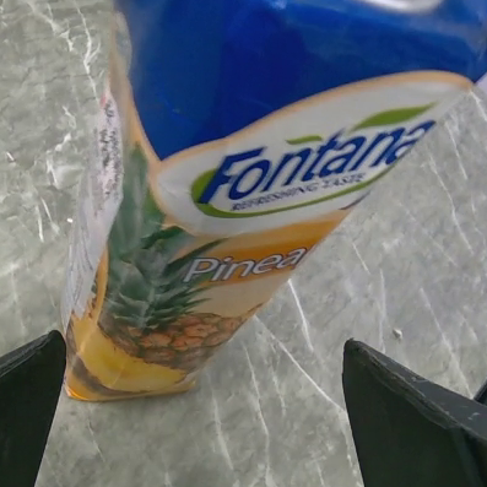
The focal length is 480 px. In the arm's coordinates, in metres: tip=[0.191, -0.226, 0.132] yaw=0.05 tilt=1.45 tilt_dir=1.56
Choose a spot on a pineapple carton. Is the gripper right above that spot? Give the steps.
Pineapple carton: at (254, 115)
Going straight down, the gripper lands at: (115, 439)
Offset right in the picture ≈ -0.021 m, ignoring height (the point only appears right of the landing spot because of the viewpoint)
Offset up in the picture ≈ 0.008 m
Picture right, in the arm's axes = (cos(yaw), sin(yaw)) = (cos(0.05), sin(0.05)) = (0.999, 0.050)
Picture up, in the arm's axes = (-sin(yaw), cos(yaw)) = (-0.050, 0.999)
Move = offset right × picture right + offset up × picture up = -0.021 × (0.999, 0.050) + 0.008 × (-0.050, 0.999) = (-0.021, 0.007) m
Target = tip + move = (0.191, -0.226) + (-0.021, 0.007) = (0.170, -0.219) m
Distance to move = √((-0.021)² + 0.007²) = 0.022 m
Lined up (within 0.02 m)? 0.022 ≥ 0.02, so no
